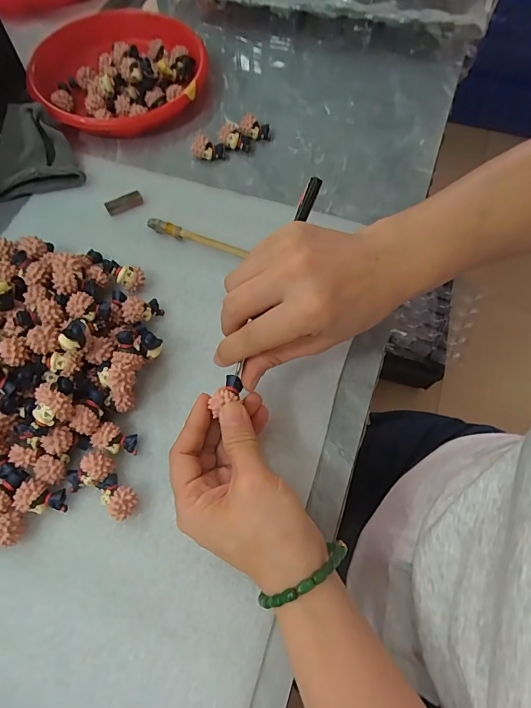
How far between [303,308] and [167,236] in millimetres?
198

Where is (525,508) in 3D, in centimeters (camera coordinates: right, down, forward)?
(13.3, 7.9, 21.3)

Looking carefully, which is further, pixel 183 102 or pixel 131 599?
pixel 183 102

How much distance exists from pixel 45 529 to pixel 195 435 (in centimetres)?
12.0

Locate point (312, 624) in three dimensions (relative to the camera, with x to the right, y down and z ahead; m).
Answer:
(0.023, 0.133, 0.198)

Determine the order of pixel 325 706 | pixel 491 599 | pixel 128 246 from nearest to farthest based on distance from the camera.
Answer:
pixel 325 706, pixel 491 599, pixel 128 246

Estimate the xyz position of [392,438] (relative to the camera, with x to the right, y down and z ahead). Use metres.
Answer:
(0.142, 0.095, 0.463)

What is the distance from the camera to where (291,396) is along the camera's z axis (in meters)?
0.300

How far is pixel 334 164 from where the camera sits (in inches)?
15.94

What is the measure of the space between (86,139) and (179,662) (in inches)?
17.95

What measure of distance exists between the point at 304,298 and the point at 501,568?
0.198m

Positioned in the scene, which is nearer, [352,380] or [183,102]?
[352,380]

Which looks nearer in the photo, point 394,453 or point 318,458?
point 318,458

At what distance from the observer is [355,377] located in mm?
313

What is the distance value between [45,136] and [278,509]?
39.4 centimetres

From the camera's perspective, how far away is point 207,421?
0.824ft

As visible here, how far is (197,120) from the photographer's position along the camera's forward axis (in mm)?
439

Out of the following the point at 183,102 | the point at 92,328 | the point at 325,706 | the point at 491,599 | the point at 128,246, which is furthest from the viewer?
the point at 183,102

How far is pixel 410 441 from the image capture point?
0.458 m

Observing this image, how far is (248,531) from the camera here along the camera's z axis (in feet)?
0.682

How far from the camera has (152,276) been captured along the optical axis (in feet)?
1.133

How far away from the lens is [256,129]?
409 millimetres

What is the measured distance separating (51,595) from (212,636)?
0.102 metres
